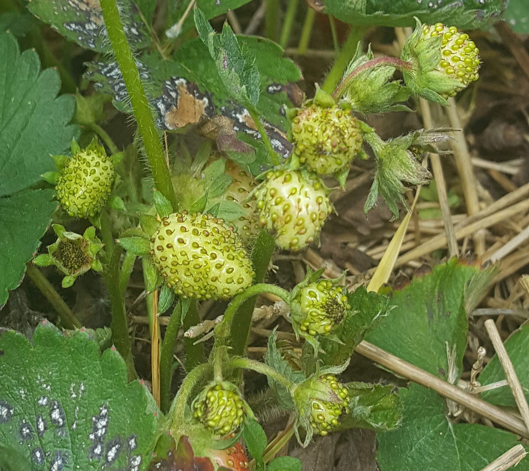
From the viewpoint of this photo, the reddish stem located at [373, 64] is 201 mm away.
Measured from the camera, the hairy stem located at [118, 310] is 239 mm away.
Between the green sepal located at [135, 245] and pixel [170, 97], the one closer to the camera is the green sepal located at [135, 245].
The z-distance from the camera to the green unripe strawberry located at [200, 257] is 196 mm.
